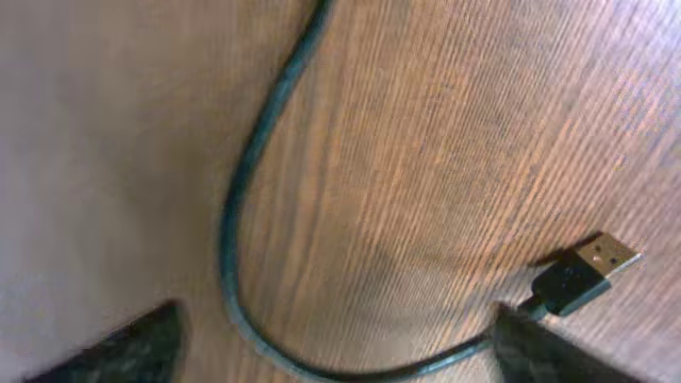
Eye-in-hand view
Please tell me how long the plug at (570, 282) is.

Approx. 35mm.

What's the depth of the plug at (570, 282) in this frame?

Approx. 125mm.

